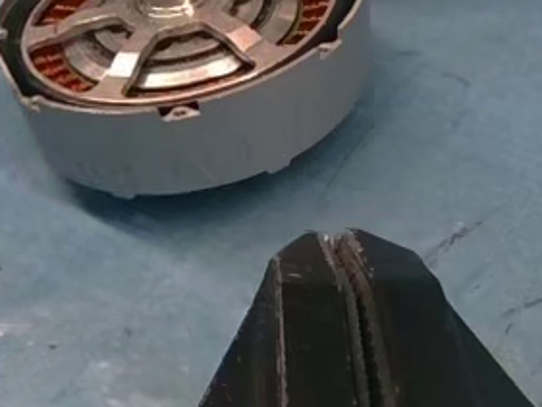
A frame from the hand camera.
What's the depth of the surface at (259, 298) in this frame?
8.5 cm.

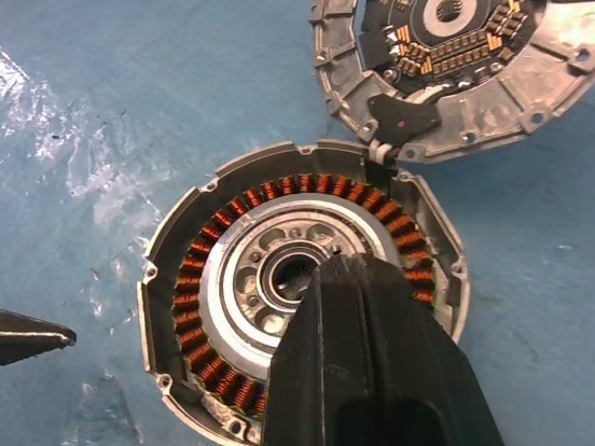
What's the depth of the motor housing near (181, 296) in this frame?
13.3 cm.

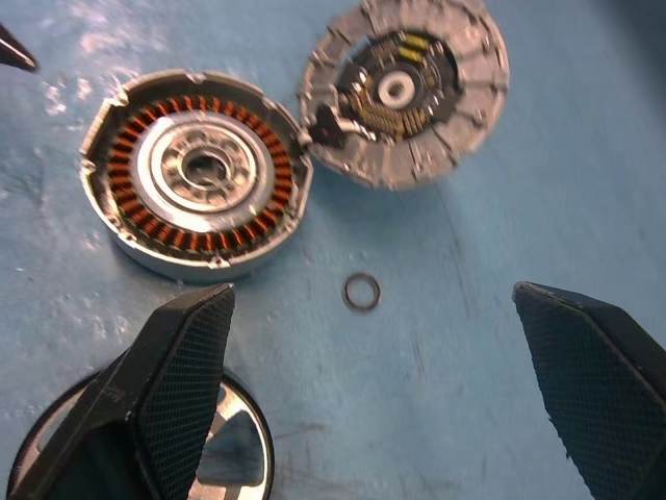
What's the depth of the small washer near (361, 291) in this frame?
21.7 cm.

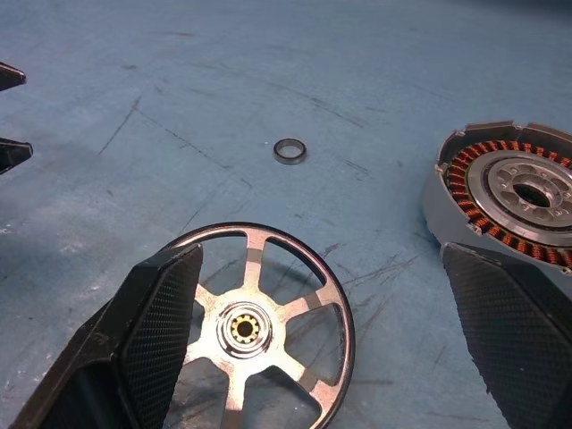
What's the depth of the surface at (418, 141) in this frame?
23.5 cm.

